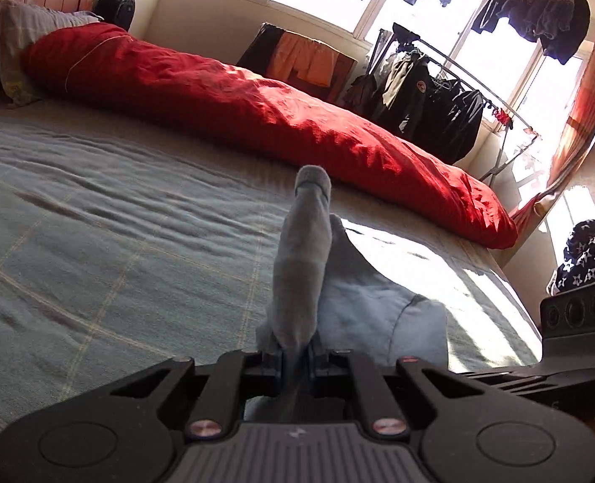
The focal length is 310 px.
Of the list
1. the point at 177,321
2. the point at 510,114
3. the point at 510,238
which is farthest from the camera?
the point at 510,114

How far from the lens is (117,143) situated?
22.65 inches

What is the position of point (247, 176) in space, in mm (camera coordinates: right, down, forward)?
(-111, -146, 687)

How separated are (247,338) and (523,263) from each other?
7.148 feet

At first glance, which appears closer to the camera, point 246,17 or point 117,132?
point 117,132

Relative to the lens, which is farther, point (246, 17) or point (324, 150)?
point (246, 17)

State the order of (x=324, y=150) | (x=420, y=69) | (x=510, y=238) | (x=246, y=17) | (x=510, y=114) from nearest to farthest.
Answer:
(x=324, y=150) → (x=510, y=238) → (x=420, y=69) → (x=246, y=17) → (x=510, y=114)

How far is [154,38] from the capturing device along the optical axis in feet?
6.294

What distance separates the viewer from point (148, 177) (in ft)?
1.720

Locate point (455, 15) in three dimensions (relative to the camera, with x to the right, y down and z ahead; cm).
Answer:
(134.1, -197.2, 190.5)

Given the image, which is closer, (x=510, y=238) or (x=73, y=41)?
(x=73, y=41)

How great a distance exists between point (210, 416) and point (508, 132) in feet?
10.169

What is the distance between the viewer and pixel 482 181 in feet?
8.043

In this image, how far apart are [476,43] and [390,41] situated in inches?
48.43

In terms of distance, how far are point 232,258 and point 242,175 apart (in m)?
0.288

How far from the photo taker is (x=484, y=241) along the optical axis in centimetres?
103.8

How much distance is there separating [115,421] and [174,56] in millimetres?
1054

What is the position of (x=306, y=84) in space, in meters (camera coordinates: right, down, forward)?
(0.053, -0.933, 1.697)

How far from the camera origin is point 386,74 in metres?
1.831

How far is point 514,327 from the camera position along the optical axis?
2.220 ft

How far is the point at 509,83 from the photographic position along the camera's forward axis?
222.9 centimetres

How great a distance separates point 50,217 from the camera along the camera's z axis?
342mm

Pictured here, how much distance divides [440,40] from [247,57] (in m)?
1.703
